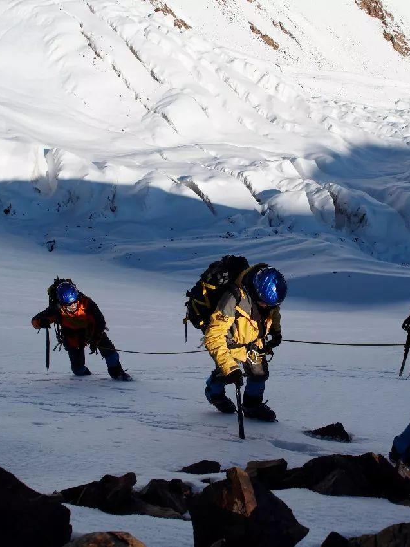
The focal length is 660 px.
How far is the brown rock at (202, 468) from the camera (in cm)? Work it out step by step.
Opposite edges: (178, 471), (221, 470)
Real size ≈ 22.2 cm
Size in pixels = √((221 - 178)² + (471 - 470)²) = 43 px
Depth = focal length · real size / size in pixels = 660 · 22.2 / 43 = 340.7 cm
